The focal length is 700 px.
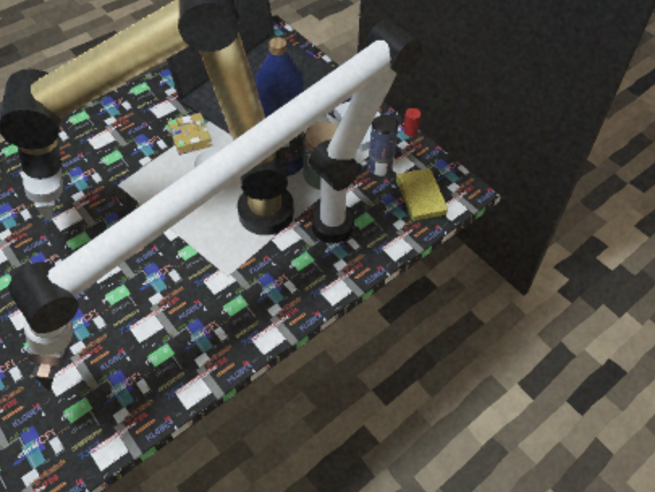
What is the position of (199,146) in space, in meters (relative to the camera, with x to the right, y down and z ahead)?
(-0.270, -0.213, 1.471)

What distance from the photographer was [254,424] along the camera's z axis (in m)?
1.872

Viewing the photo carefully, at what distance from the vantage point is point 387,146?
1.367m

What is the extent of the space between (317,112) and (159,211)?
0.896 ft

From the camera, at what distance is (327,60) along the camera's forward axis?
165.5cm

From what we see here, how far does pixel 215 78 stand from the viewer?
3.443 ft

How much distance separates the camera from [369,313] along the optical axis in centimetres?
206.4

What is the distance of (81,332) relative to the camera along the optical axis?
1234 mm

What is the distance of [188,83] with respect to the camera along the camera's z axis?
5.057 ft

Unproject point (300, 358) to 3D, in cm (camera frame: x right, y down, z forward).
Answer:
(-7.6, 30.8, 198.0)

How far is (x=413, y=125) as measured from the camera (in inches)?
58.49

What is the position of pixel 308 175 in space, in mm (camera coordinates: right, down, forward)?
(-39, -143, 1399)

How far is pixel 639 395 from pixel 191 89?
1.428m

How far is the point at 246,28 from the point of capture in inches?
63.08

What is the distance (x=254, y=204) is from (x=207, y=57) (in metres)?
0.363
